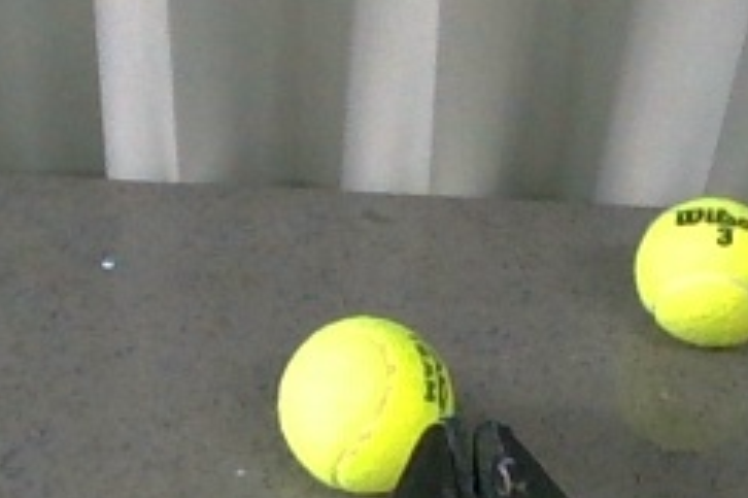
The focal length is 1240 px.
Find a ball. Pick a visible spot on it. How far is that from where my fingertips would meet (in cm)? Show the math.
Where the fingertips would meet: pixel (444, 473), depth ≈ 10.2 cm
Ball: pixel (712, 270), depth ≈ 54.9 cm
Forward = object depth - fingertip depth = 54.9 - 10.2 = 44.7 cm
Right of the fingertips ≈ 15.9 cm
Down from the fingertips ≈ 0.4 cm
Straight-line distance = sqrt(forward^2 + right^2 + down^2) = sqrt(44.7^2 + 15.9^2 + 0.4^2) = 47.4 cm
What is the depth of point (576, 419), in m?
0.534
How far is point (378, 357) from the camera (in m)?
0.461
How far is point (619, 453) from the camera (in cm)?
51.6
